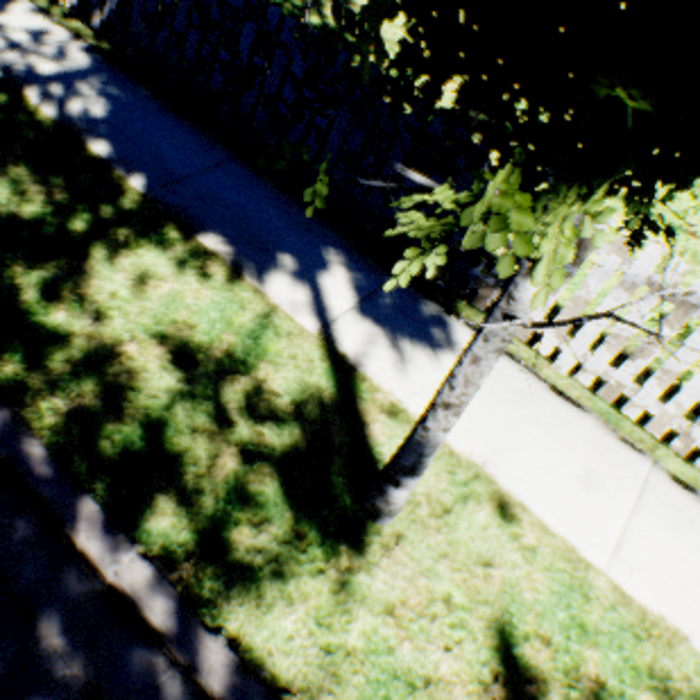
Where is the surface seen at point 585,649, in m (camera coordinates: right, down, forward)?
(1.20, 1.53, 4.16)

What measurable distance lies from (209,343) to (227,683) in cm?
200

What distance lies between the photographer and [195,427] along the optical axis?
13.6 ft

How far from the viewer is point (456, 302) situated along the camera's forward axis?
5.85 metres

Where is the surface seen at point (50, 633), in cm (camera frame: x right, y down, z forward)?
(-135, 125, 328)

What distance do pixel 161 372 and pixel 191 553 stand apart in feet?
3.75

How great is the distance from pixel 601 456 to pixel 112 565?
3342 millimetres

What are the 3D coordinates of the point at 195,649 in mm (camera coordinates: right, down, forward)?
(-711, 1319, 3370)

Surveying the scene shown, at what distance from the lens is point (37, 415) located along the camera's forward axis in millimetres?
3810

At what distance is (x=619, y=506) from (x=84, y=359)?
3.48 meters

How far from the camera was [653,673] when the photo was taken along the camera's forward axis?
4.22m

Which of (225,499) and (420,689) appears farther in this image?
(225,499)

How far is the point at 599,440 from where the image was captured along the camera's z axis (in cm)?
535

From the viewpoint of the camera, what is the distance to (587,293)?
540 centimetres

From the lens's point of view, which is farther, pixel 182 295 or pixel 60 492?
pixel 182 295

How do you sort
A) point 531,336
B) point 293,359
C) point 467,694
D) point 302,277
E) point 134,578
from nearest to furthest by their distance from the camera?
point 134,578 < point 467,694 < point 293,359 < point 302,277 < point 531,336

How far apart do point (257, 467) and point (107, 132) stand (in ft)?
10.9

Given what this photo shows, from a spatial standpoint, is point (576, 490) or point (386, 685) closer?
point (386, 685)

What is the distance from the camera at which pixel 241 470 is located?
4073 millimetres

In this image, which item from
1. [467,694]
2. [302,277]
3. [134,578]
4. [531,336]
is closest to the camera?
[134,578]

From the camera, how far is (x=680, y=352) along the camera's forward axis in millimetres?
5242

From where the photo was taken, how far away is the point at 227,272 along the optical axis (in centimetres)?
511

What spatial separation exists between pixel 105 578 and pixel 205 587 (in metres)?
0.48
